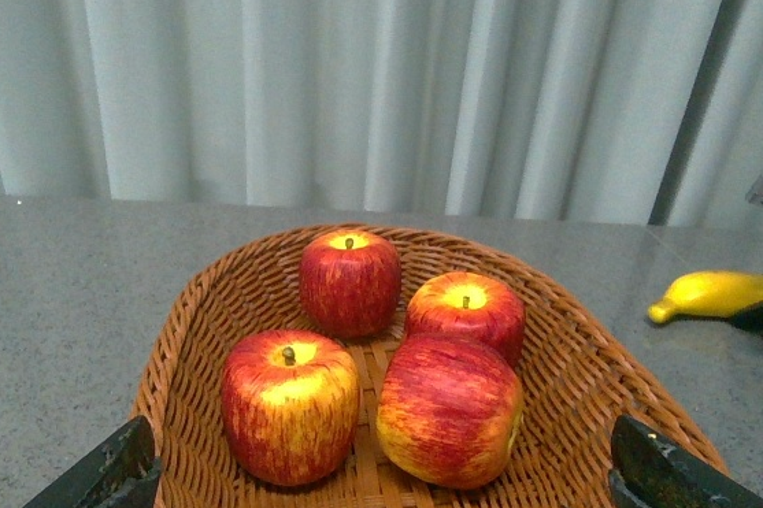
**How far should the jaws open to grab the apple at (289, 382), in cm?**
about 6.2 cm

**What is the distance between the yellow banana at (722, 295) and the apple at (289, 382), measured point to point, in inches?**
about 16.2 in

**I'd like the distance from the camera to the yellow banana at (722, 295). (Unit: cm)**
about 45.2 cm

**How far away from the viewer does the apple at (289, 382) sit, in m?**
about 0.239 m

